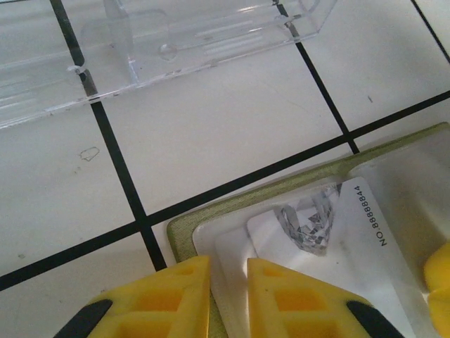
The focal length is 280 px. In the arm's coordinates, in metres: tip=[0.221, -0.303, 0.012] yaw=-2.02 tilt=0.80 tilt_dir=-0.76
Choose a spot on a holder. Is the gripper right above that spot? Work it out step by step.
Holder: at (176, 42)
Spot straight below the gripper: (227, 271)
Offset right in the picture ≈ -0.022 m
Offset up in the picture ≈ 0.092 m
Picture right, in the arm's axes = (cos(yaw), sin(yaw)) = (cos(-2.02), sin(-2.02)) = (-0.434, -0.901)
Picture up, in the arm's axes = (-sin(yaw), cos(yaw)) = (0.901, -0.434)
Move = offset right * picture right + offset up * picture up = -0.022 * (-0.434, -0.901) + 0.092 * (0.901, -0.434) = (0.092, -0.020) m
Goal = tip + move = (0.221, -0.303) + (0.092, -0.020) = (0.313, -0.323) m
Distance to move = sqrt(0.092^2 + (-0.020)^2) = 0.094 m
Lined up (within 0.02 m)? 0.094 >= 0.02, so no
